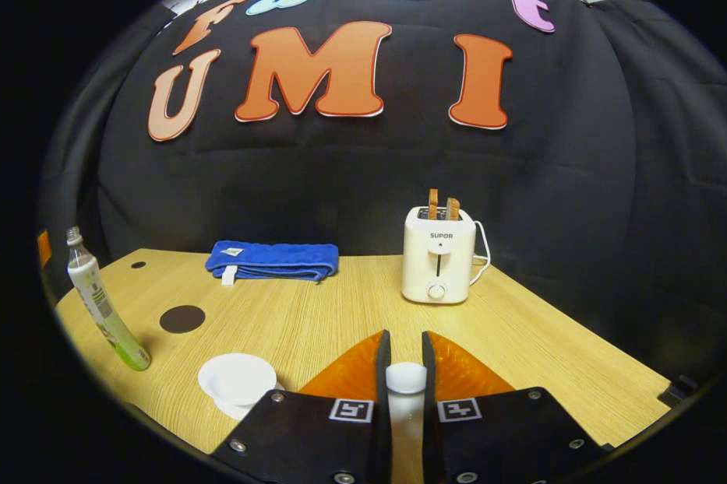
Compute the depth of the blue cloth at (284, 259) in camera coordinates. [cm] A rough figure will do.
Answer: Roughly 57 centimeters
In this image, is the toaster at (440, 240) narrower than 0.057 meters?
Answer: Nope
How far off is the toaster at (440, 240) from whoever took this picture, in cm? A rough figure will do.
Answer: Roughly 40 centimeters
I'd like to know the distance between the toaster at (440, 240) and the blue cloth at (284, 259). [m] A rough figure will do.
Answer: Roughly 0.39 meters
